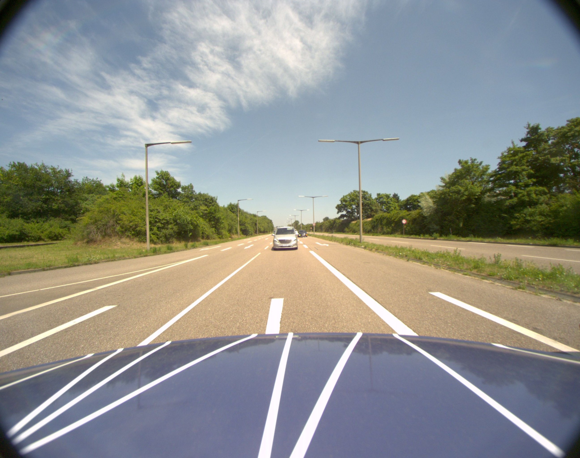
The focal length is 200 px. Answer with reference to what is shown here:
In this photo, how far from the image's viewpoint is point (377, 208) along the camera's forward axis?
7111 cm

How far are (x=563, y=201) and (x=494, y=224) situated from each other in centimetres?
455

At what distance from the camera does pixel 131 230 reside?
67.9 feet

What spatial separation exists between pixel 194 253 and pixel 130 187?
737 inches

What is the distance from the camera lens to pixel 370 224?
155ft

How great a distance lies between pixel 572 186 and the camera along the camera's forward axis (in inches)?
678

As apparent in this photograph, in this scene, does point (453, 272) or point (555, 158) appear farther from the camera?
point (555, 158)

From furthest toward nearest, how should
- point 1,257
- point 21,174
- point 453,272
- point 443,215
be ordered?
point 21,174, point 443,215, point 1,257, point 453,272

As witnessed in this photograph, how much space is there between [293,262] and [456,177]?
2280 centimetres

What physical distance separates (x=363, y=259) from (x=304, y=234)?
31771 mm

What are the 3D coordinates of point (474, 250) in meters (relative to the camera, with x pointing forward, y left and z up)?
(13.00, -11.72, -1.21)

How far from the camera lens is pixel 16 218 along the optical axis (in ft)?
109

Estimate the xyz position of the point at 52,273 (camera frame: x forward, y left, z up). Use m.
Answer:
(9.82, 11.49, -2.01)

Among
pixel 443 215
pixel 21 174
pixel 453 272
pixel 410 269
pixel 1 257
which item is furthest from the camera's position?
pixel 21 174

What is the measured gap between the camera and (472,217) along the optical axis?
22.3 m

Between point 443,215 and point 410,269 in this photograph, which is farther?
point 443,215

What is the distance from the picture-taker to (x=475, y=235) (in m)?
21.4

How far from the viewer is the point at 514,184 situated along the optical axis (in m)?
19.4

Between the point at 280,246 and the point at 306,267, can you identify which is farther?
the point at 280,246

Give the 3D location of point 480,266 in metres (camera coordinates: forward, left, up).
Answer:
(6.92, -6.42, -1.20)

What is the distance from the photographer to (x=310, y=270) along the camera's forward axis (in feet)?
27.6

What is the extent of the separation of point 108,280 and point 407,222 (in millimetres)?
30573

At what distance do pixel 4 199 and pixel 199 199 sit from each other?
101 feet
